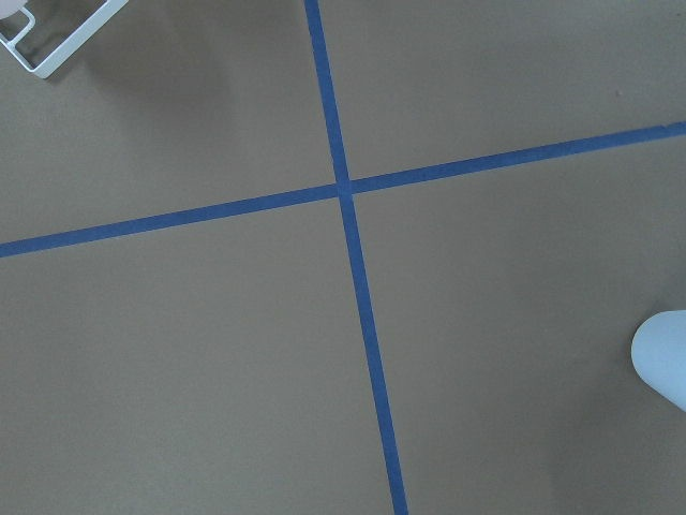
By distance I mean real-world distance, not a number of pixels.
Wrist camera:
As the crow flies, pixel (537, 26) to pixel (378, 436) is 0.317 m.
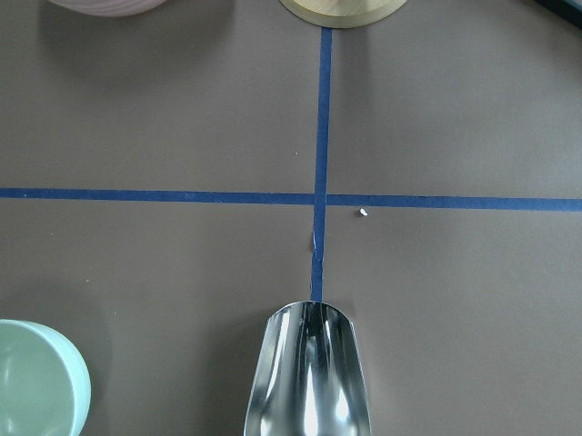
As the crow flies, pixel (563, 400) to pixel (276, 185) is 0.293 m.
